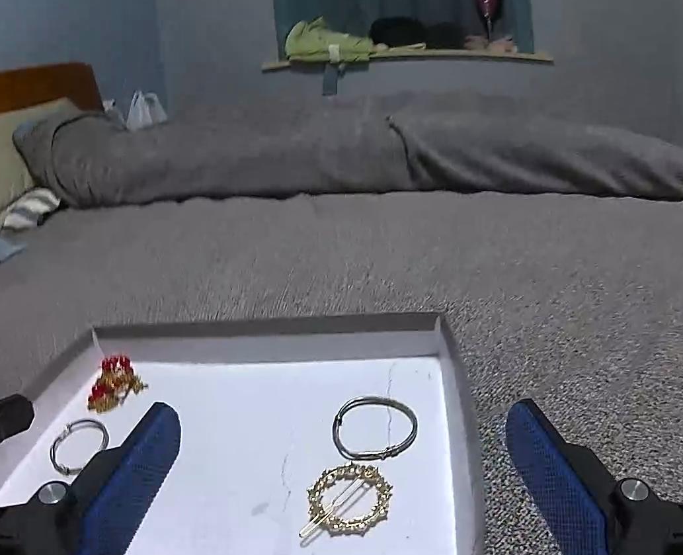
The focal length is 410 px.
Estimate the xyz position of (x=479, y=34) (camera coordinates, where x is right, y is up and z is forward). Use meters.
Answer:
(0.924, 1.645, 2.287)

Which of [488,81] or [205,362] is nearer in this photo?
[205,362]

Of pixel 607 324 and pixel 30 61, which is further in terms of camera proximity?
pixel 30 61

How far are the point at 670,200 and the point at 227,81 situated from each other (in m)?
2.264

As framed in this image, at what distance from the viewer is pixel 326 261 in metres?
0.453

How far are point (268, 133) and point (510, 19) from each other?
199.0cm

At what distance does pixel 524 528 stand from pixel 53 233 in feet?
3.221

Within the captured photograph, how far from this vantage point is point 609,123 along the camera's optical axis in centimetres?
185.4

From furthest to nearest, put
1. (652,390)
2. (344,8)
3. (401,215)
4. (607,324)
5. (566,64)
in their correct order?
(344,8) > (566,64) > (401,215) > (607,324) > (652,390)

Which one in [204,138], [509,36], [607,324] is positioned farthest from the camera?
[509,36]

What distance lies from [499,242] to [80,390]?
45.5 centimetres

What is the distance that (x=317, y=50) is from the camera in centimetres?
196.3

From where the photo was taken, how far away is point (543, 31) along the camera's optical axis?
1.727m

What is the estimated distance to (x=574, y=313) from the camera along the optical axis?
29.7cm

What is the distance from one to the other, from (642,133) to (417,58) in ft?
4.646

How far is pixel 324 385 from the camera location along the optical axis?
0.261 m

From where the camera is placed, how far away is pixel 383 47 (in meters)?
1.966

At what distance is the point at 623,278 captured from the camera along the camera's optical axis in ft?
1.105

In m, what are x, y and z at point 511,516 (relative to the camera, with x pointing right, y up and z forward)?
(0.079, -0.109, 0.153)

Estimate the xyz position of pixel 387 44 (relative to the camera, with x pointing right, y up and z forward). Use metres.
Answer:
(0.256, 1.290, 1.984)

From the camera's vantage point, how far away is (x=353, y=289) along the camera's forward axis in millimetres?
386

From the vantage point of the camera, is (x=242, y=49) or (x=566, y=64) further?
(x=242, y=49)

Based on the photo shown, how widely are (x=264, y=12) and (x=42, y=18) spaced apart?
121.7 centimetres
